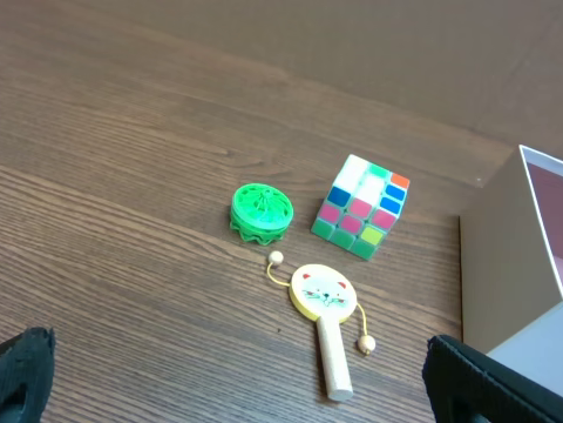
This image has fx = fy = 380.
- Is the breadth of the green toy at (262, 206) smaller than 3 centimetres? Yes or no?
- no
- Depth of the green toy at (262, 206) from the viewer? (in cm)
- approximately 31.3 centimetres
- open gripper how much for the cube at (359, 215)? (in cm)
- approximately 5.5 centimetres
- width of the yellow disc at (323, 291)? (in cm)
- approximately 5.1 centimetres
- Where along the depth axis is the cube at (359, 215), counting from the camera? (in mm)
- approximately 303 millimetres
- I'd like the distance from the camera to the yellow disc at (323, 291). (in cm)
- approximately 27.9 centimetres
